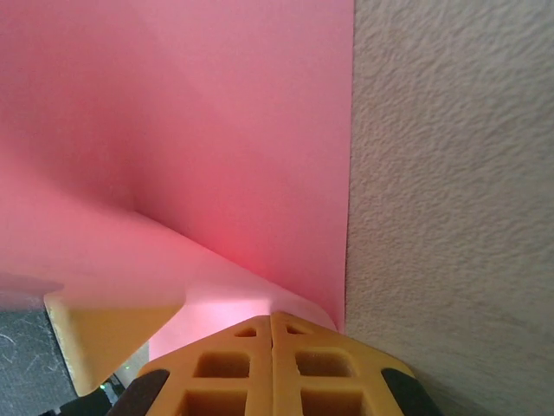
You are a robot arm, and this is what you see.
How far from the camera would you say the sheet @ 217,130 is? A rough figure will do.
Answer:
7 centimetres.
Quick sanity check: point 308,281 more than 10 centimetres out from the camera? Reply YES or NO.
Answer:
NO.
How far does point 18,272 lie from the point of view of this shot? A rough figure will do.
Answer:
9 centimetres.
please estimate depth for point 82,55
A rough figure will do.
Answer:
9 centimetres.
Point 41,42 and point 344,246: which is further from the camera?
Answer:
Point 41,42.
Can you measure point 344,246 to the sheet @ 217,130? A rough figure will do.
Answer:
4 centimetres.
